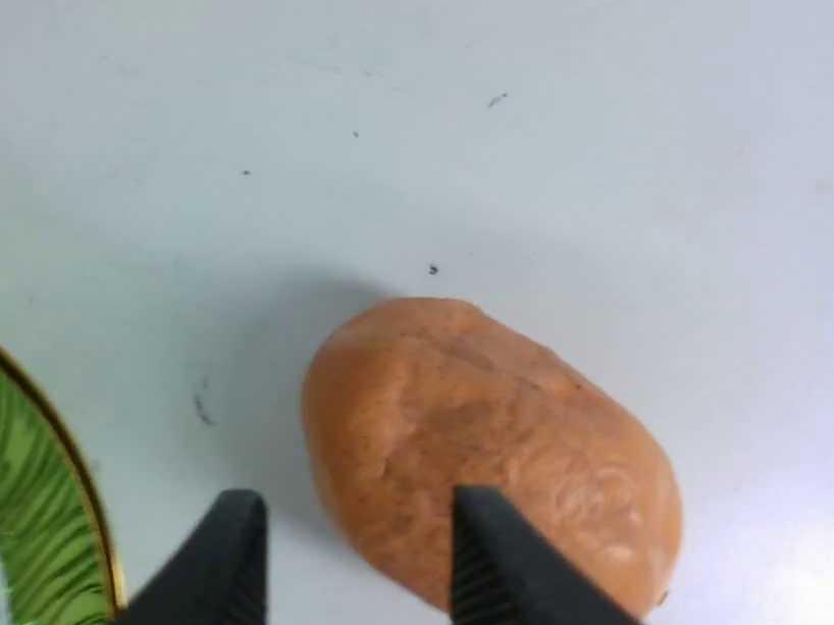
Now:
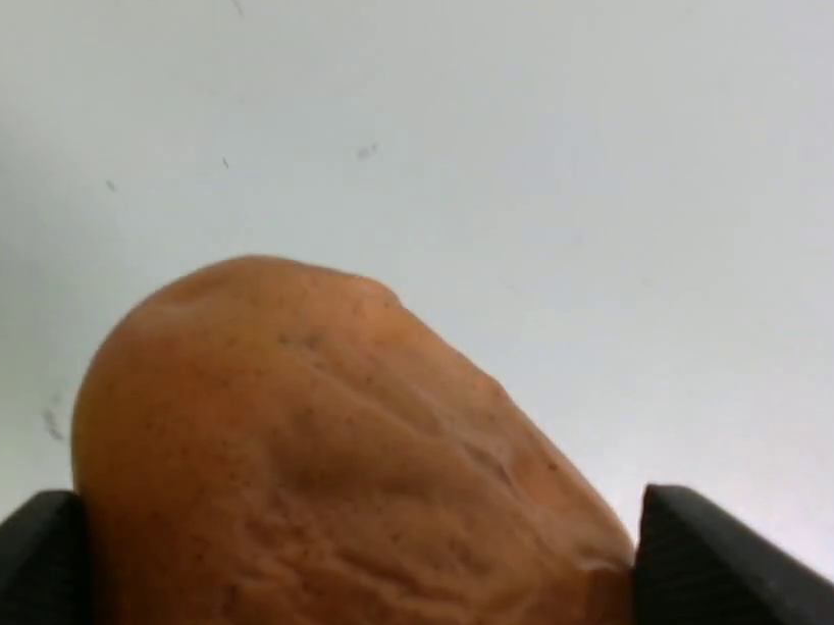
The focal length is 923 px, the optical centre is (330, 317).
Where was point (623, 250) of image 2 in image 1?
[785, 173]
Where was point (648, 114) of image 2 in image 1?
[785, 36]
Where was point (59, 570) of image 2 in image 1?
on the gripper
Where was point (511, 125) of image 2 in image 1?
[644, 69]
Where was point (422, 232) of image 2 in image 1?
[572, 186]
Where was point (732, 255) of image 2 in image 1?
out of view
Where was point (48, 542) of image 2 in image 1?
on the gripper
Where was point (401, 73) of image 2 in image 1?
[526, 38]
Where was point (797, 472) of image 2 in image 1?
out of view
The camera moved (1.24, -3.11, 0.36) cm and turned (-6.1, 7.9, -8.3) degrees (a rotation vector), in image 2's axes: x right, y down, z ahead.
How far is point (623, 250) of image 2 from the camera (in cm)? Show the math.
In image 1: (785, 173)
Lens distortion: small
With the camera's turn undone = (785, 173) rotated by (6.1, -7.9, 8.3) degrees = (665, 138)
Parallax in y = 138 - 250 = -112 px
Pixels from centre = 138 - 317 = -179 px
Depth = (focal length * move down - pixels from centre * move ahead) / parallax = (923 * (-3.11) - (-179) * 0.36) / (-112) = (-2870.53 - (-64.44)) / (-112) = -2806.09 / (-112) = 25.1 cm
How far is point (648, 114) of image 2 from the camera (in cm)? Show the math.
In image 1: (785, 36)
Lens distortion: small
With the camera's turn undone = (785, 36) rotated by (6.1, -7.9, 8.3) degrees = (690, 4)
Parallax in y = 4 - 114 = -110 px
Pixels from centre = 4 - 317 = -313 px
Depth = (focal length * move down - pixels from centre * move ahead) / parallax = (923 * (-3.11) - (-313) * 0.36) / (-110) = (-2870.53 - (-112.68)) / (-110) = -2757.85 / (-110) = 25.1 cm
